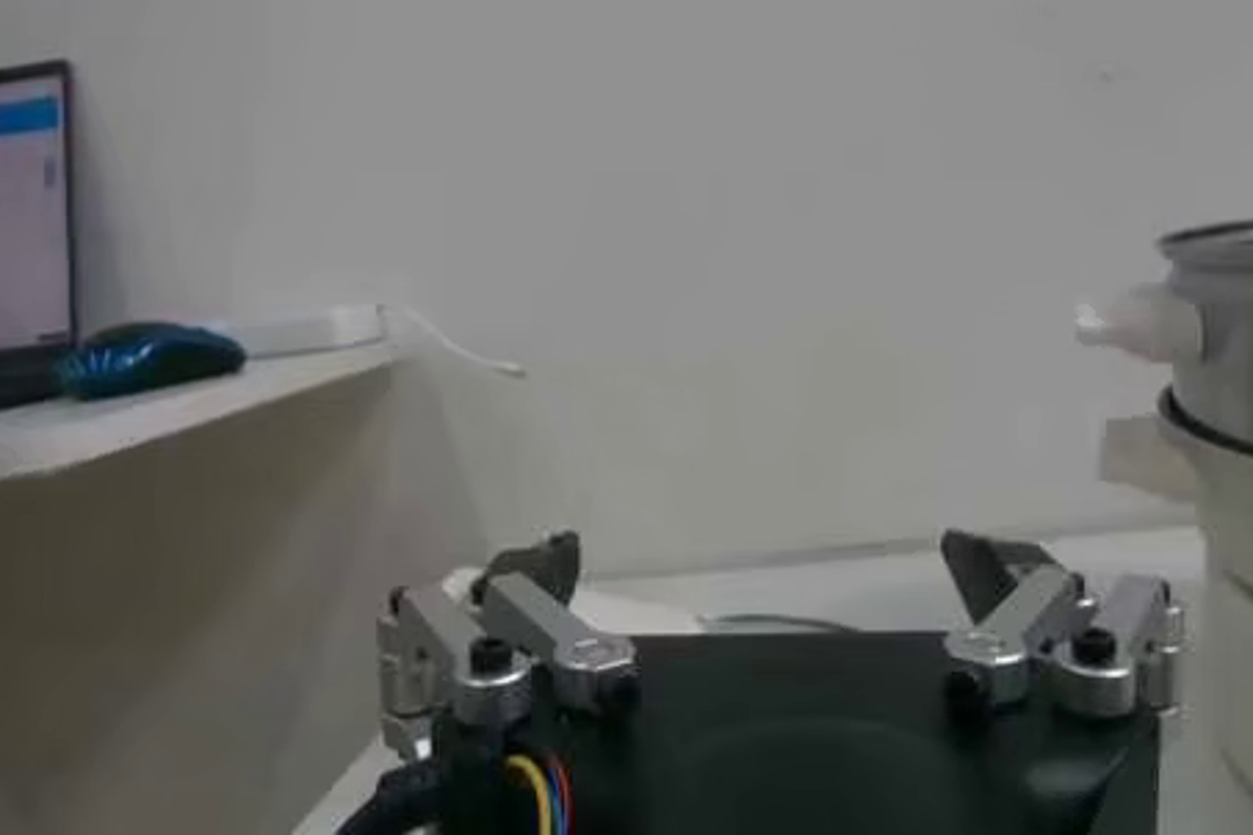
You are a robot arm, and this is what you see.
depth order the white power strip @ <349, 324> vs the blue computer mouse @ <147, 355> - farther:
white power strip
